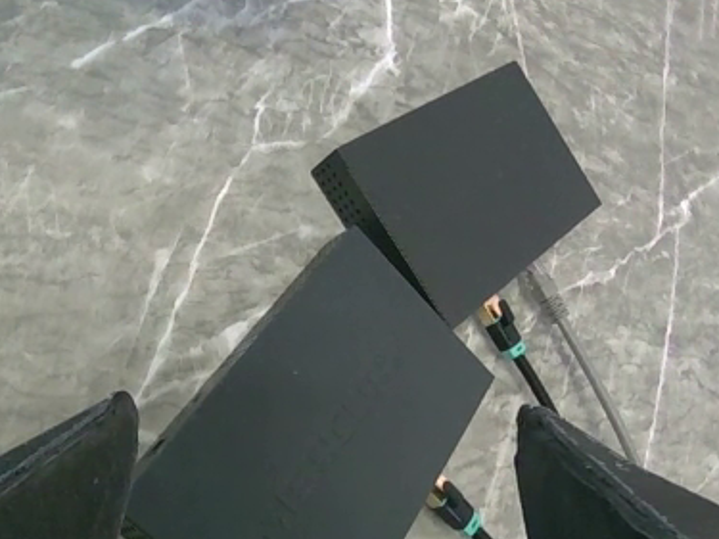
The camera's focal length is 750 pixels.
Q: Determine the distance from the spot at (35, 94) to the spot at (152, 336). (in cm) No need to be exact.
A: 11 cm
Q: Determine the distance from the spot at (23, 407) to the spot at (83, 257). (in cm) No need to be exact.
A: 6 cm
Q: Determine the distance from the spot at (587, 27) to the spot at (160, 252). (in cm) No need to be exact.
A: 39 cm
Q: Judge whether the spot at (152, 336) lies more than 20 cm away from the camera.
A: yes
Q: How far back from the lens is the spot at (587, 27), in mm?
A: 557 mm
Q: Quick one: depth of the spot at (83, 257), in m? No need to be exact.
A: 0.29 m
